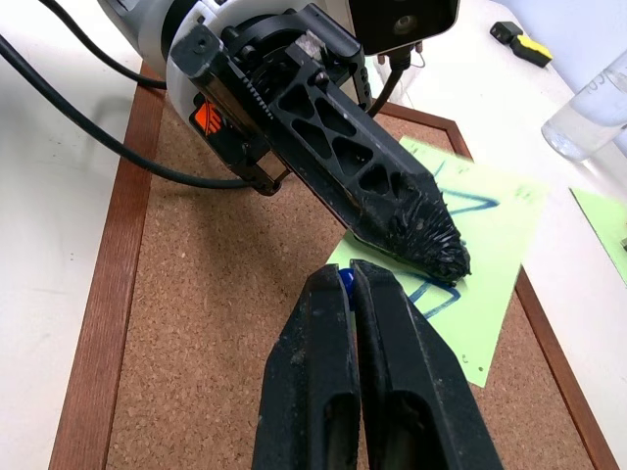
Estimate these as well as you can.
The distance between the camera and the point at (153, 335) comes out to 16.9 centimeters.
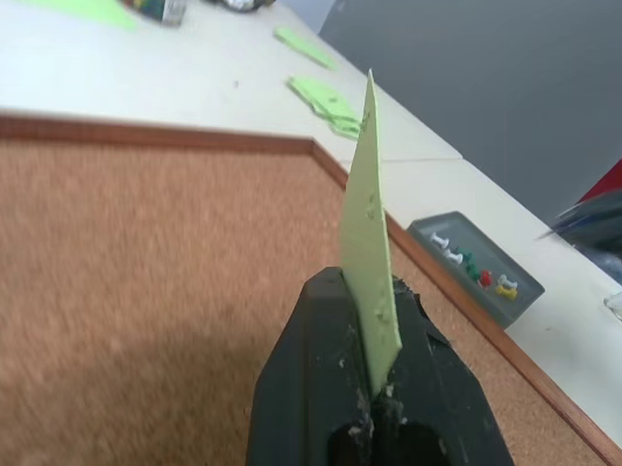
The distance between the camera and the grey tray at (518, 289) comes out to 33.9 centimeters.
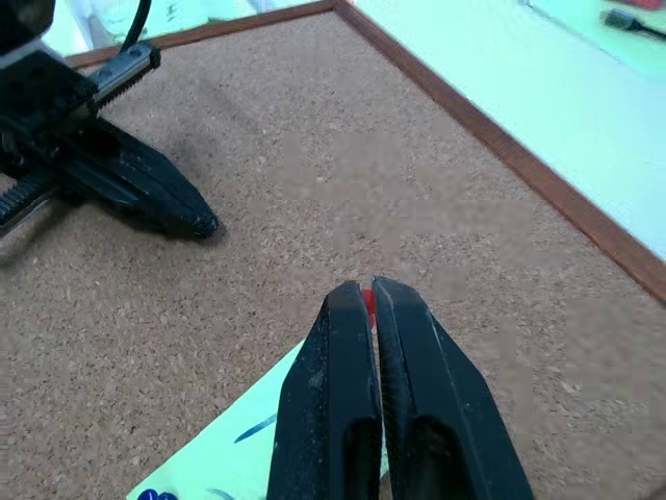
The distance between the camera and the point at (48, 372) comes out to 15.4 centimeters.
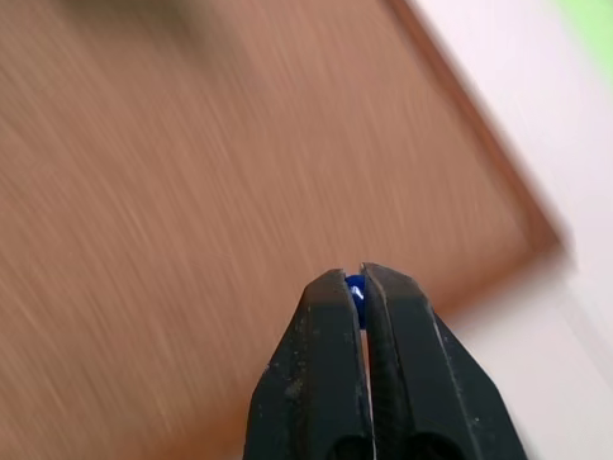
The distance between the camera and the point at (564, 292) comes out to 23.4 centimeters.
